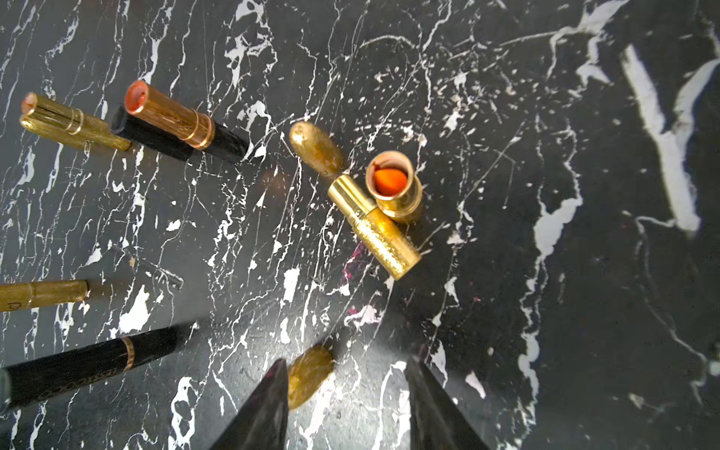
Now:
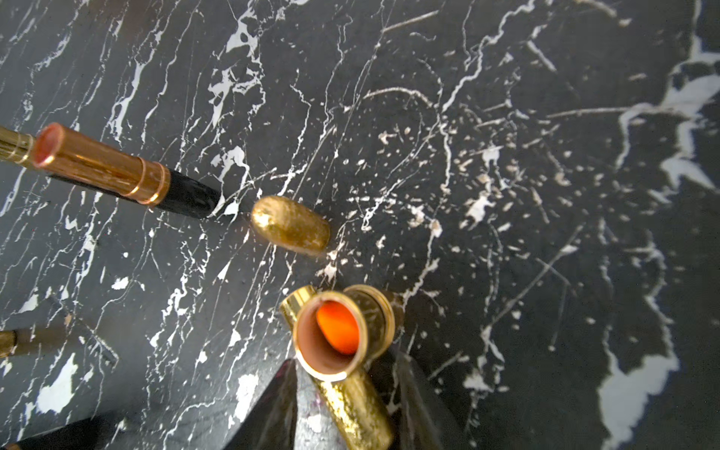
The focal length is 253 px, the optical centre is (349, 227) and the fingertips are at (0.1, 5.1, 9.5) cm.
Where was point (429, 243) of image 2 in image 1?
[418, 152]
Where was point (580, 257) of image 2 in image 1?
[522, 143]
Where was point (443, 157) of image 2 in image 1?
[425, 86]
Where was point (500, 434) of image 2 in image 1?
[472, 268]
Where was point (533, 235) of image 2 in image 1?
[491, 134]
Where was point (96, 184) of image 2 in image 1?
[168, 130]
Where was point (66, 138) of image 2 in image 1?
[149, 92]
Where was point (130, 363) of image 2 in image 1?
[193, 282]
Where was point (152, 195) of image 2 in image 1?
[203, 141]
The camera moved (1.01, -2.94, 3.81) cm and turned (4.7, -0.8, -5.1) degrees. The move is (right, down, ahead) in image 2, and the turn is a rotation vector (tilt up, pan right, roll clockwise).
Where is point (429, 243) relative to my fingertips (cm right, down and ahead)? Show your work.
Match in image 1: (418, 152)
Lens distortion: small, but non-square pixels can throw off triangulation
Depth by eye: about 10.2 cm
Right of the camera = (x - centre x) * depth / focal length = (429 - 349) * 10.2 / 253 = 3.2 cm
Down from the camera = (y - centre y) * depth / focal length = (243 - 227) * 10.2 / 253 = 0.6 cm
From the fingertips = (right, down, depth) - fingertips = (3.2, 0.6, 10.2) - (0.1, 5.1, 9.5) = (3.1, -4.5, 0.7) cm
Between the fingers? no
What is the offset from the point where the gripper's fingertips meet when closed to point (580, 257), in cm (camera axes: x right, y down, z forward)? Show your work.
Match in image 1: (522, 143)
Lens distortion: small, but non-square pixels can throw off triangulation
Depth by eye: about 8.6 cm
Right of the camera = (x - centre x) * depth / focal length = (580 - 349) * 8.6 / 253 = 7.9 cm
Down from the camera = (y - centre y) * depth / focal length = (257 - 227) * 8.6 / 253 = 1.0 cm
From the fingertips = (right, down, depth) - fingertips = (7.9, 1.0, 8.6) - (0.1, 5.1, 9.5) = (7.8, -4.1, -0.9) cm
Between the fingers? no
